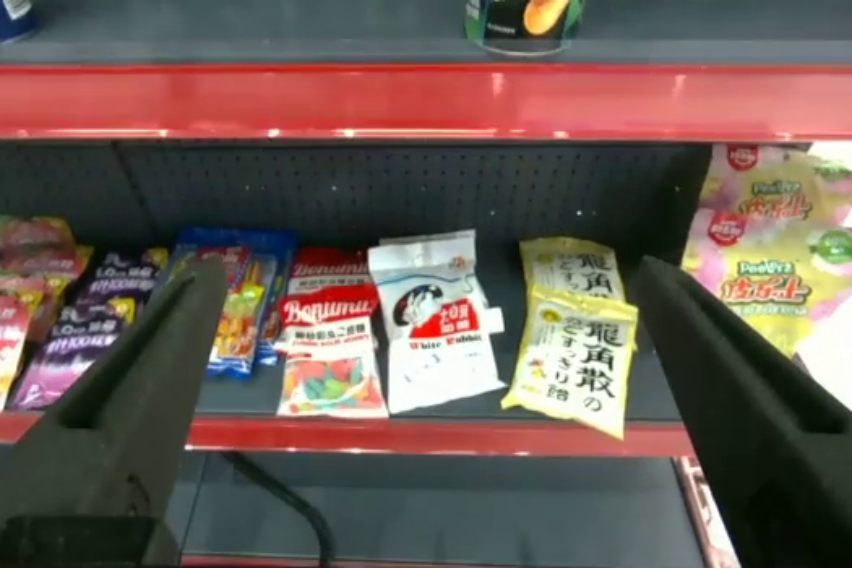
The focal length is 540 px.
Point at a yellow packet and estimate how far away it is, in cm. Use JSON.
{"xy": [578, 333], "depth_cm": 66.2}
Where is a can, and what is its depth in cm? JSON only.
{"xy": [516, 26], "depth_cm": 28.9}
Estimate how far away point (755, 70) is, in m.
0.294
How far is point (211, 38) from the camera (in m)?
0.322
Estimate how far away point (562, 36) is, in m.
0.293
